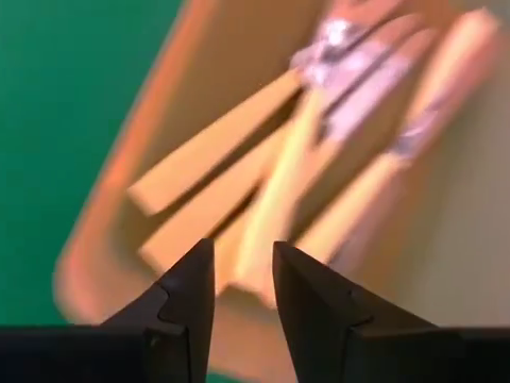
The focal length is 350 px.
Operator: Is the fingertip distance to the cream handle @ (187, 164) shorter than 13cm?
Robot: Yes
